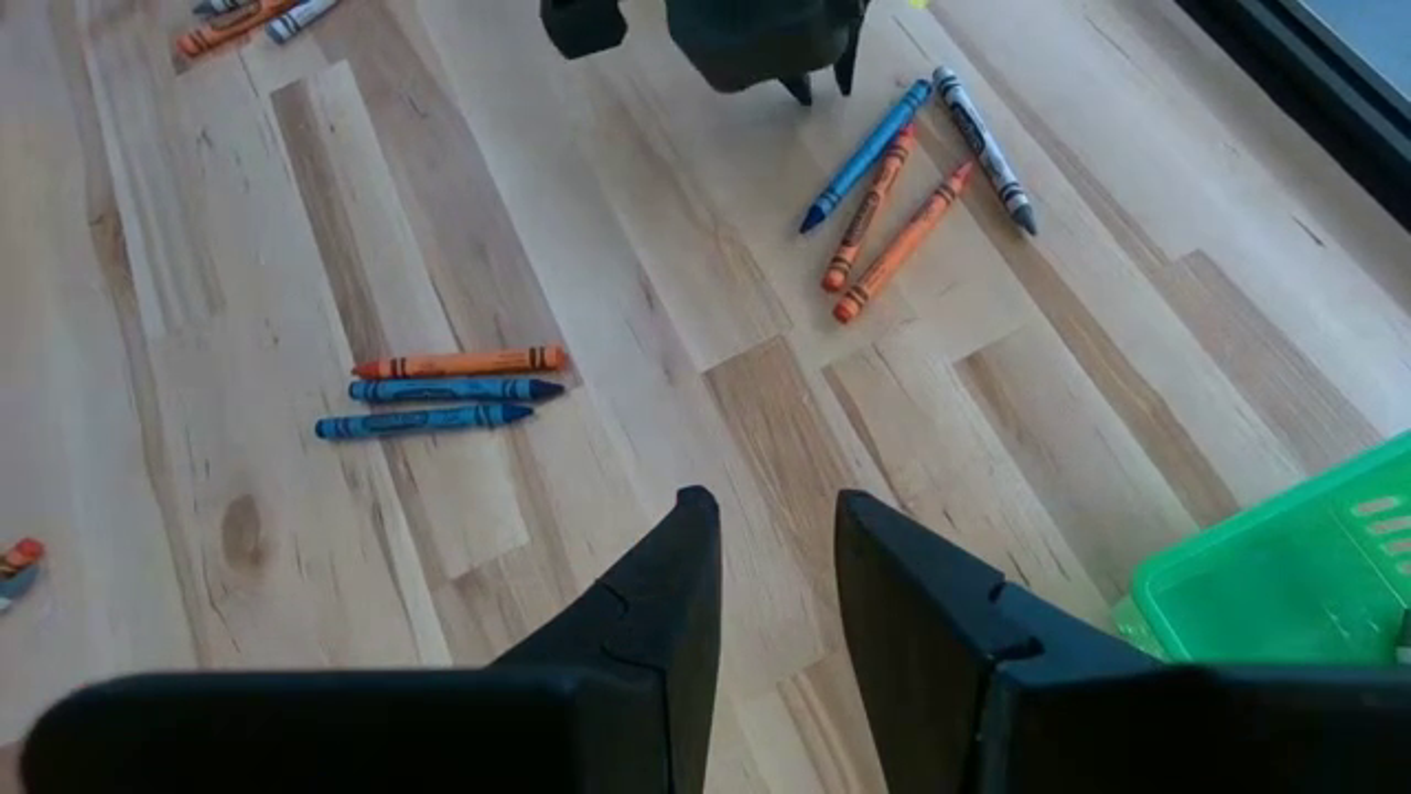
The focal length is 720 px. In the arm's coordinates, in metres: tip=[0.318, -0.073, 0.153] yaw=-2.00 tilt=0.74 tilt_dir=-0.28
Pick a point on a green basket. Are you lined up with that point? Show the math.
Green basket: at (1282, 587)
Where the gripper would land if lowered vertically: (805, 608)
Gap right in the picture ≈ 0.164 m
Gap up in the picture ≈ 0.006 m
Picture right, in the arm's axes = (cos(yaw), sin(yaw)) = (cos(-2.00), sin(-2.00)) = (-0.416, -0.909)
Picture up, in the arm's axes = (-sin(yaw), cos(yaw)) = (0.909, -0.416)
Move = gap right × picture right + gap up × picture up = 0.164 × (-0.416, -0.909) + 0.006 × (0.909, -0.416) = (-0.063, -0.152) m
New position = tip + move = (0.318, -0.073) + (-0.063, -0.152) = (0.255, -0.225) m
Distance to move = √((-0.063)² + (-0.152)²) = 0.165 m
Lined up (within 0.02 m)? 0.165 ≥ 0.02, so no
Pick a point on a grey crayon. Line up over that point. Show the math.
Grey crayon: at (977, 135)
Where the gripper would land if lowered vertically: (805, 608)
Gap right in the picture ≈ 0.081 m
Gap up in the picture ≈ 0.195 m
Picture right, in the arm's axes = (cos(yaw), sin(yaw)) = (cos(-2.00), sin(-2.00)) = (-0.416, -0.909)
Picture up, in the arm's axes = (-sin(yaw), cos(yaw)) = (0.909, -0.416)
Move = gap right × picture right + gap up × picture up = 0.081 × (-0.416, -0.909) + 0.195 × (0.909, -0.416) = (0.144, -0.155) m
New position = tip + move = (0.318, -0.073) + (0.144, -0.155) = (0.462, -0.228) m
Distance to move = √(0.144² + (-0.155)²) = 0.212 m
Lined up already (within 0.02 m)? 0.212 ≥ 0.02, so no
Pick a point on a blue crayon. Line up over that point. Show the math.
Blue crayon: at (922, 87)
Where the gripper would land if lowered vertically: (805, 608)
Gap right in the picture ≈ 0.061 m
Gap up in the picture ≈ 0.225 m
Picture right, in the arm's axes = (cos(yaw), sin(yaw)) = (cos(-2.00), sin(-2.00)) = (-0.416, -0.909)
Picture up, in the arm's axes = (-sin(yaw), cos(yaw)) = (0.909, -0.416)
Move = gap right × picture right + gap up × picture up = 0.061 × (-0.416, -0.909) + 0.225 × (0.909, -0.416) = (0.179, -0.149) m
New position = tip + move = (0.318, -0.073) + (0.179, -0.149) = (0.497, -0.222) m
Distance to move = √(0.179² + (-0.149)²) = 0.233 m
Lined up already (within 0.02 m)? 0.233 ≥ 0.02, so no
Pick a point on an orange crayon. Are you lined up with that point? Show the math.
Orange crayon: at (929, 217)
Where the gripper would land if lowered vertically: (805, 608)
Gap right in the picture ≈ 0.057 m
Gap up in the picture ≈ 0.156 m
Picture right, in the arm's axes = (cos(yaw), sin(yaw)) = (cos(-2.00), sin(-2.00)) = (-0.416, -0.909)
Picture up, in the arm's axes = (-sin(yaw), cos(yaw)) = (0.909, -0.416)
Move = gap right × picture right + gap up × picture up = 0.057 × (-0.416, -0.909) + 0.156 × (0.909, -0.416) = (0.118, -0.117) m
New position = tip + move = (0.318, -0.073) + (0.118, -0.117) = (0.436, -0.190) m
Distance to move = √(0.118² + (-0.117)²) = 0.166 m
Lined up (within 0.02 m)? 0.166 ≥ 0.02, so no
